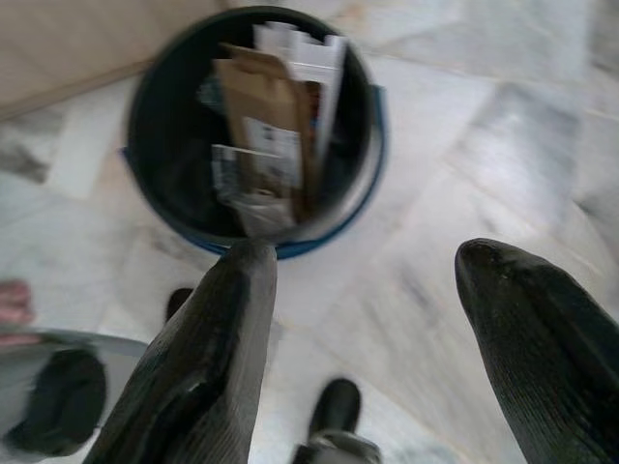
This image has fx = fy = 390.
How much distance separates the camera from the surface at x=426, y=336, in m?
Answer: around 0.647 m
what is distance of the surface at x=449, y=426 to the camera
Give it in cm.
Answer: around 62.0 cm
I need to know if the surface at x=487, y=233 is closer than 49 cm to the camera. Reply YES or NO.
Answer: NO
